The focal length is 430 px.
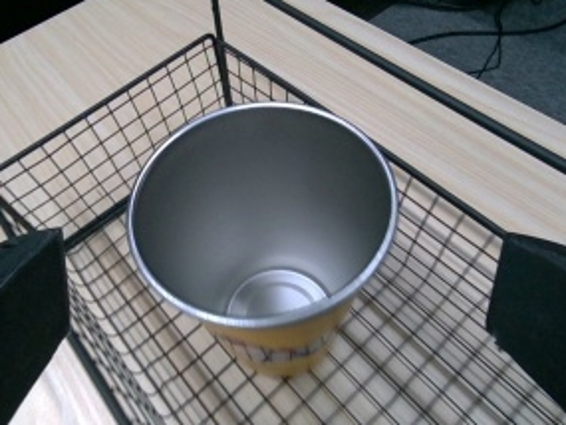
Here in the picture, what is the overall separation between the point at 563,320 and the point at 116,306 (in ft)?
0.711

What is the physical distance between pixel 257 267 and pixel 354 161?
0.328 feet

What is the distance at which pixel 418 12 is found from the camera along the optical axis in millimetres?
1457

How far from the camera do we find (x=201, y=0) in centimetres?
39.4

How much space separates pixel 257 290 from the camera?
0.239 metres

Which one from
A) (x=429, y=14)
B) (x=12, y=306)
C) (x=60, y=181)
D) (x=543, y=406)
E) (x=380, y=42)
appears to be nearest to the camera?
(x=12, y=306)

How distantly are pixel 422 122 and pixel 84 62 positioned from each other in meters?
0.278

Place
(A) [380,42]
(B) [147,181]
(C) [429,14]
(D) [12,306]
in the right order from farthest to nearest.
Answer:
1. (C) [429,14]
2. (A) [380,42]
3. (B) [147,181]
4. (D) [12,306]

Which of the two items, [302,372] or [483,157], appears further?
[483,157]

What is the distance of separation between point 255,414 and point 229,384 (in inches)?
0.74

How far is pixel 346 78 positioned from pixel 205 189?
7.64 inches

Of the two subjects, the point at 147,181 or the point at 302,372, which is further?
the point at 302,372

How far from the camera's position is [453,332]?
22.7 cm

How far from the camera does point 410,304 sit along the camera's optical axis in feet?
0.773

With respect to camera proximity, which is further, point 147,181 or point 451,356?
point 451,356

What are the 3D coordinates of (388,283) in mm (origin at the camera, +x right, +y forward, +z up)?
(56, 242, -38)

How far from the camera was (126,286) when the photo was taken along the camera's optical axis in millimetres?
243

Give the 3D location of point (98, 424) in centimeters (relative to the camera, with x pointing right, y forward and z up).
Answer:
(-9.1, 20.4, -10.5)

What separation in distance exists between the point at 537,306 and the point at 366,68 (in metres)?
0.285

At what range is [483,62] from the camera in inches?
51.66

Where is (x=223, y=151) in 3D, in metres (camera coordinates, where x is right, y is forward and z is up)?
(-0.024, 0.172, 0.024)

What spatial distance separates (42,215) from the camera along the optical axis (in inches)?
10.69

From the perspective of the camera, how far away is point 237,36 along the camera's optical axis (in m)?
0.363
